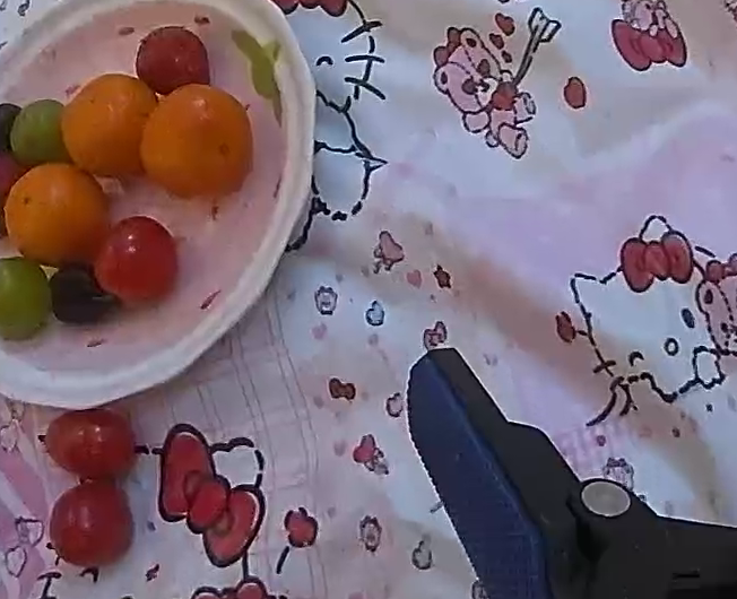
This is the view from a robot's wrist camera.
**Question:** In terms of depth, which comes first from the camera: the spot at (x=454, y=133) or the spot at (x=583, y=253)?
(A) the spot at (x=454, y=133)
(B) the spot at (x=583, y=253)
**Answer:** B

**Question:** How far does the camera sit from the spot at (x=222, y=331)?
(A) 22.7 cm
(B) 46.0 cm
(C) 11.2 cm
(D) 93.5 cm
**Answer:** A

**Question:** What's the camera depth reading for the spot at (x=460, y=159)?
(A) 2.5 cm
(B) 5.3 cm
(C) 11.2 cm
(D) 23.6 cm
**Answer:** D

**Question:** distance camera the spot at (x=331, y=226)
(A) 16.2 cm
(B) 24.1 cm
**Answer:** B

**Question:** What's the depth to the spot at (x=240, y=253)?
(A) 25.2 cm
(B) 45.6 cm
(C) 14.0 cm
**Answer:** A

